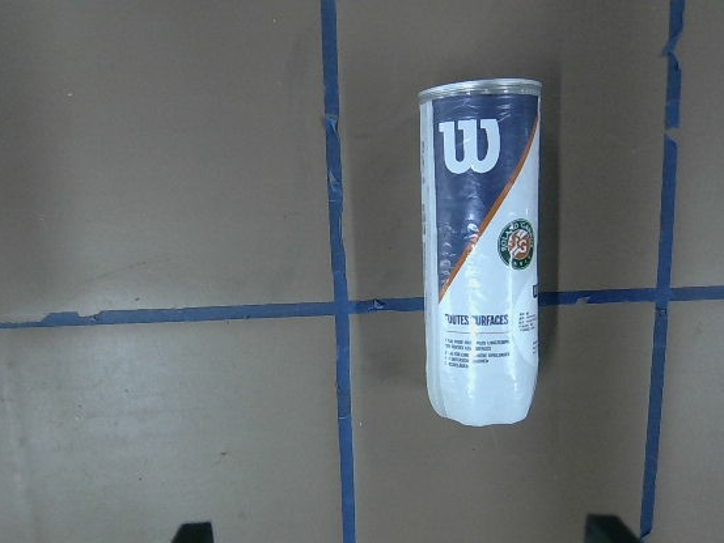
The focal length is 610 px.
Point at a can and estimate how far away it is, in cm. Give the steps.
Pixel: (479, 124)
Endpoints: (480, 80), (480, 424)
Size in pixels = 424 - 80 = 344 px
Physical size ≈ 20.9 cm
Distance from the camera = focal length * physical size / size in pixels = 610 * 20.9 / 344 = 37.1 cm
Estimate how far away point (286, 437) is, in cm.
46.2
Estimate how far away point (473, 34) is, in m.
0.410
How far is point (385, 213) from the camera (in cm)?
43.2
